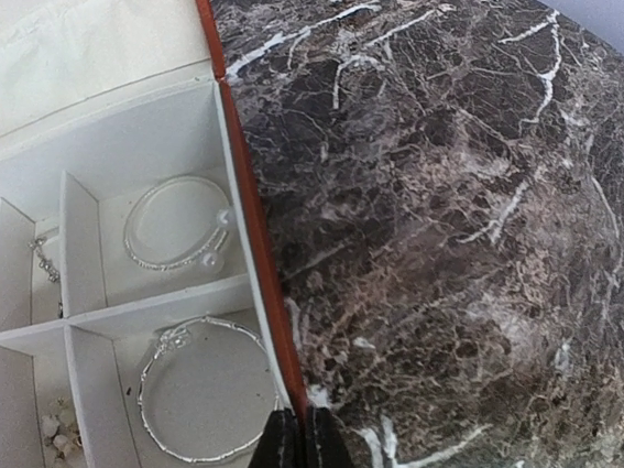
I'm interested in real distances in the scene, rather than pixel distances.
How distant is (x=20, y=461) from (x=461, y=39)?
14.83 inches

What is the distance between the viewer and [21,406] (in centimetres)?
13.0

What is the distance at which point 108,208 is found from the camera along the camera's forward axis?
0.603 feet

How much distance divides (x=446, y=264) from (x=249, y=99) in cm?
15.2

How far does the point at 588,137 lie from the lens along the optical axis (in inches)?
8.05

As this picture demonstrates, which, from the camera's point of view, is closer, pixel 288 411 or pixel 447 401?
pixel 288 411

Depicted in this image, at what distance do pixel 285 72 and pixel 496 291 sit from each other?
0.184 metres

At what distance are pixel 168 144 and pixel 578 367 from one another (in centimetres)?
23.0

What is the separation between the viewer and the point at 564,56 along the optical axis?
0.787 feet

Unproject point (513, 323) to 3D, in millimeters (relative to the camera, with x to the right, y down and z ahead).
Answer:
(96, 43, 160)

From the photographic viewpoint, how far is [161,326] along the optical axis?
0.500ft

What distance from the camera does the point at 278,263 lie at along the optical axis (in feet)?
0.586

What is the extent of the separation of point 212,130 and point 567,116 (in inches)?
9.06

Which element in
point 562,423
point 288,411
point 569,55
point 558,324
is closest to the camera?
point 288,411

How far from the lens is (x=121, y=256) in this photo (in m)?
0.174

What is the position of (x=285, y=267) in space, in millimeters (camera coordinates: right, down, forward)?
(-12, 16, 178)

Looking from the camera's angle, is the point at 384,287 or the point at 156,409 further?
the point at 384,287

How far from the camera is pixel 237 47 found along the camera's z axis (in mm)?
248

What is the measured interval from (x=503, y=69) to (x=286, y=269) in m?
0.208

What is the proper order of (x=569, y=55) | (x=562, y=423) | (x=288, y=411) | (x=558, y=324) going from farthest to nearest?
1. (x=569, y=55)
2. (x=558, y=324)
3. (x=562, y=423)
4. (x=288, y=411)

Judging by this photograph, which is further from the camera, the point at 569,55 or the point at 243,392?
the point at 569,55

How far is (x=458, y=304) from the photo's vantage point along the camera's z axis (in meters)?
0.166

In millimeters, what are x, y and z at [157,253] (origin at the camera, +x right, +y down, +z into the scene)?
(-75, 10, 173)
